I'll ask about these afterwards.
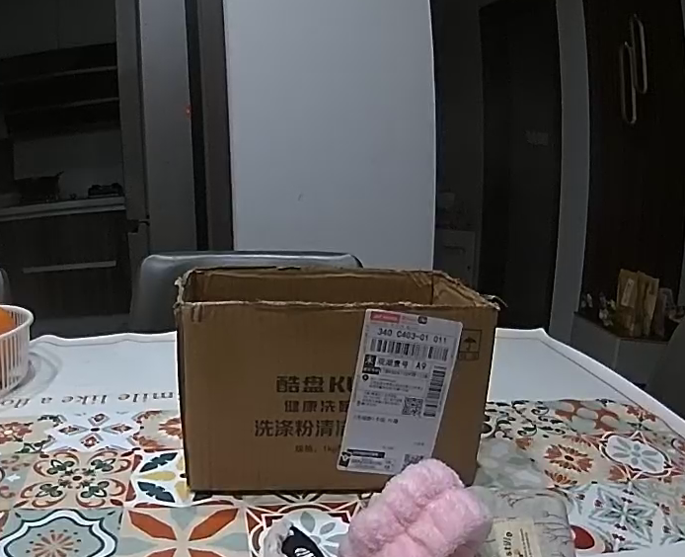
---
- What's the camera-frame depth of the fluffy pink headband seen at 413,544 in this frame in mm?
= 284
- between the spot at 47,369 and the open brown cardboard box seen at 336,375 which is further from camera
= spot at 47,369
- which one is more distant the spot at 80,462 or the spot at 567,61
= spot at 567,61
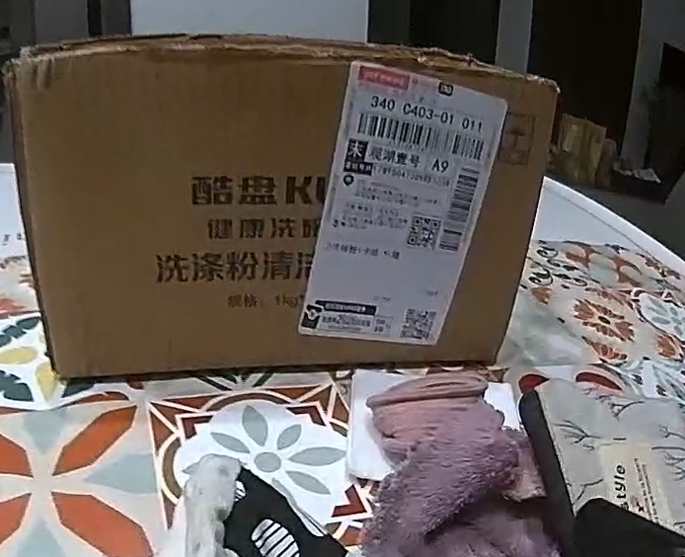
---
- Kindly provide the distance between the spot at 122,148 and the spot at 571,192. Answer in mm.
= 630
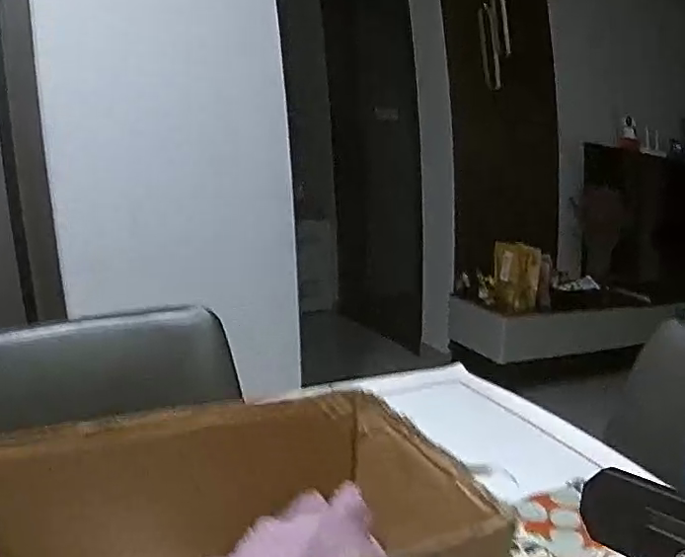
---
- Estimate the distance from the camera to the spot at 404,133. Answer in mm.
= 3041
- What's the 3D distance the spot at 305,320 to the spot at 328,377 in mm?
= 949
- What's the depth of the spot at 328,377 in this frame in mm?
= 2792
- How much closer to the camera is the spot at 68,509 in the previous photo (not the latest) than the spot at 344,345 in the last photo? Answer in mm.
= 3072
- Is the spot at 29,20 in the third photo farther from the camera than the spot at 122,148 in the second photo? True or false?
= True
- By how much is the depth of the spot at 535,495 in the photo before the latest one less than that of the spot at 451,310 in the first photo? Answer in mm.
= 244
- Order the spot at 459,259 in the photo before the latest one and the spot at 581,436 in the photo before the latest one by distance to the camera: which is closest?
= spot at 581,436 in the photo before the latest one
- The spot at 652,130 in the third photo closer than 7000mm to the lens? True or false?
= True
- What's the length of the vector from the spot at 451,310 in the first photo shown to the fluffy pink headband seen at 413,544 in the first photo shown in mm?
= 191
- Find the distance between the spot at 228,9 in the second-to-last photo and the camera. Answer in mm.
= 1383
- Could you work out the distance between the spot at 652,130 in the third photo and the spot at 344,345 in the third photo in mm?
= 2287
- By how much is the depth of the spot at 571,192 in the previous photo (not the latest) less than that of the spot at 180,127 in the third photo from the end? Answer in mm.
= 1001
